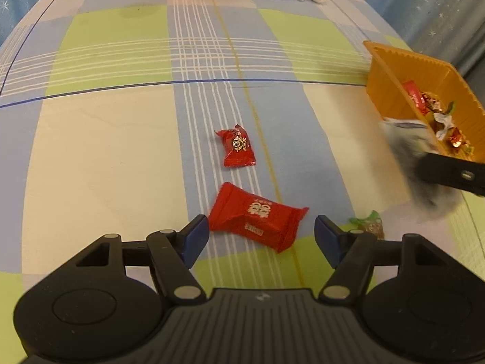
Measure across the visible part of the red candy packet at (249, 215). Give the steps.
Physical size ≈ 6.4 cm
Edge pixels: (214, 204), (297, 231)
Size in the image = √((297 - 214)² + (231 - 204)²) = 87 px
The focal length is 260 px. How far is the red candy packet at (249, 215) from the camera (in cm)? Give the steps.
Depth = focal length · physical size / size in the image = 260 · 6.4 / 87 = 19.1 cm
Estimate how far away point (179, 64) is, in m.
0.26
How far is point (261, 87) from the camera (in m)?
0.28
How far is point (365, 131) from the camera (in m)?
0.29
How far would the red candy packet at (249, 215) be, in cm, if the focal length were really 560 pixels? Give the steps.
Depth = focal length · physical size / size in the image = 560 · 6.4 / 87 = 41.2 cm
